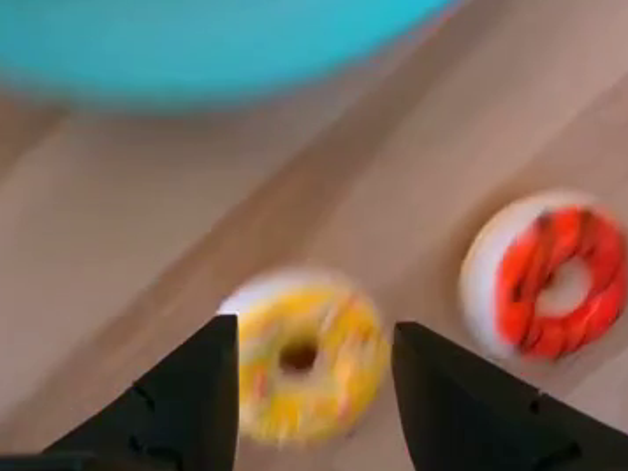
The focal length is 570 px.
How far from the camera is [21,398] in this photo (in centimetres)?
14.9

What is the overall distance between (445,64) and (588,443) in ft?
0.36

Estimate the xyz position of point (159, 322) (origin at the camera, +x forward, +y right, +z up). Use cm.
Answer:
(15.3, -4.3, -2.4)

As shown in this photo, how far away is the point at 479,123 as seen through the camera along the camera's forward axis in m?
0.16

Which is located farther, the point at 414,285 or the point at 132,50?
the point at 414,285

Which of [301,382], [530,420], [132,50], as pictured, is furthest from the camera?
[301,382]

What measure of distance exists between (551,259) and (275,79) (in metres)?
0.09

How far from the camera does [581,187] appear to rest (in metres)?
0.17

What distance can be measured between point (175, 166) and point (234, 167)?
0.01 metres

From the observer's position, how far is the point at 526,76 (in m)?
0.16

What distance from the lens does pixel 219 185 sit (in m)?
0.15

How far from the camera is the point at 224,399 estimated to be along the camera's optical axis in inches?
3.13

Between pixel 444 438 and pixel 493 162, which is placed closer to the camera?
pixel 444 438

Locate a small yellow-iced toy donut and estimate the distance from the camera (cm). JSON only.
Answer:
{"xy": [303, 354], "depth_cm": 14.4}

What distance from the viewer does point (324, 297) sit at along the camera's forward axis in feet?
0.46

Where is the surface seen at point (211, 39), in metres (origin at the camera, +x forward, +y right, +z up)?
(0.122, -0.022, 0.042)

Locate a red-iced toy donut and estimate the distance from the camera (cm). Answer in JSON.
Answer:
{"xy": [546, 275], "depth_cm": 15.7}

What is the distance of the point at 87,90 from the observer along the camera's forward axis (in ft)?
0.39

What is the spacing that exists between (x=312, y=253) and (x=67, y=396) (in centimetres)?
7.9
